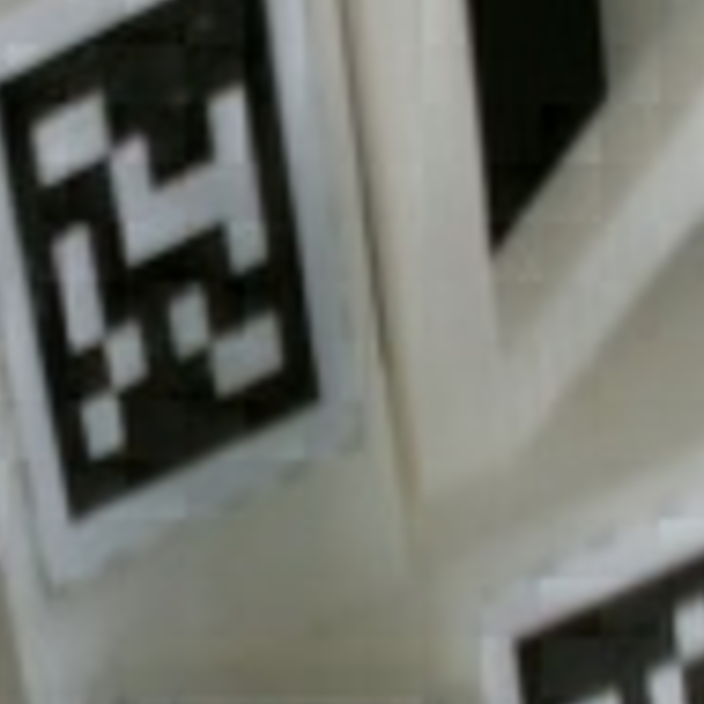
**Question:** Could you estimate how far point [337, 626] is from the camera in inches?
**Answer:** 3.7

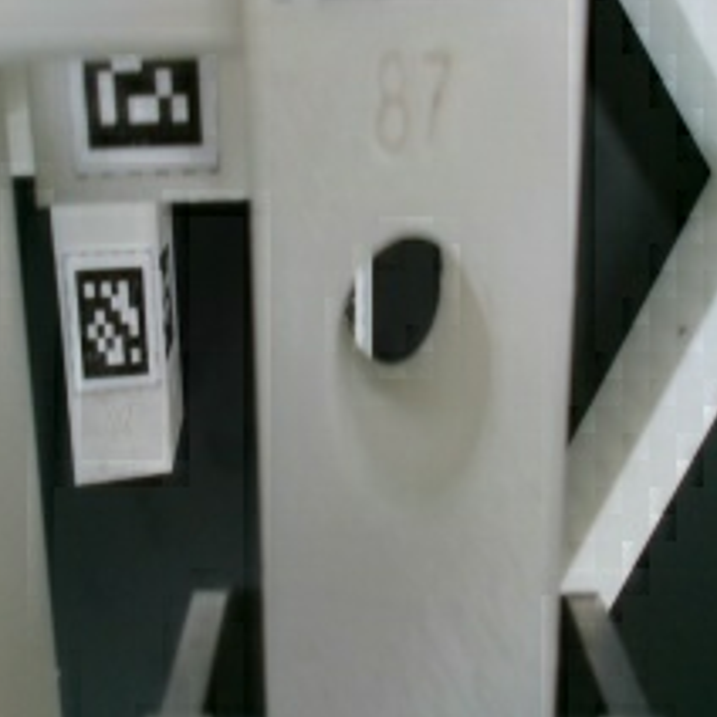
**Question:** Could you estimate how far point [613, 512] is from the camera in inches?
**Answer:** 7.9

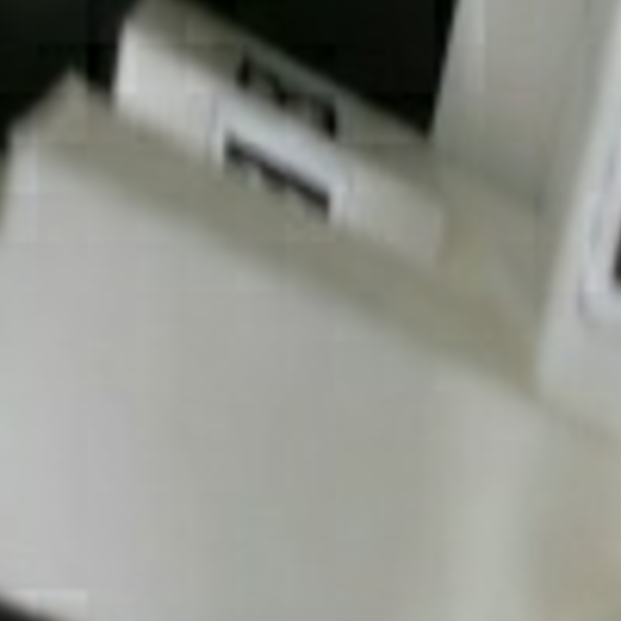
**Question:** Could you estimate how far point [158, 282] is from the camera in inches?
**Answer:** 4.2

